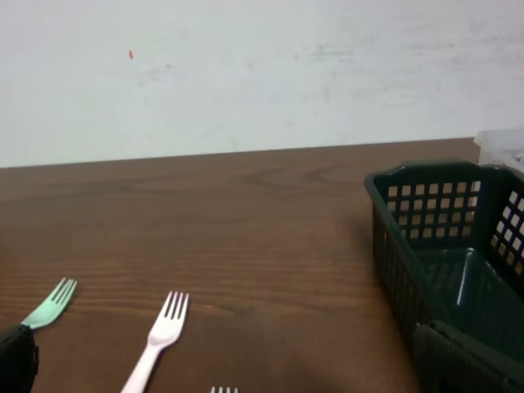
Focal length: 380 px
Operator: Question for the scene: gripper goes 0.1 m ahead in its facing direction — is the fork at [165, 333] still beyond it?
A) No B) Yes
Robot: B
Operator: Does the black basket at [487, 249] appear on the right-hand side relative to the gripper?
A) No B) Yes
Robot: B
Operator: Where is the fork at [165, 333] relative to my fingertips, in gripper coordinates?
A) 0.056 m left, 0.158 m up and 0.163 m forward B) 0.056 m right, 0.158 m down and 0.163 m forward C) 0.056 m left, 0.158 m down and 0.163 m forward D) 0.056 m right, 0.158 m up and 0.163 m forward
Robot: C
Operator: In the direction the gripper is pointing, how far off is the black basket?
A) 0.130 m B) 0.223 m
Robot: B
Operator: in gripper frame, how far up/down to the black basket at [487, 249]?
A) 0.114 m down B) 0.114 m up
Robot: A
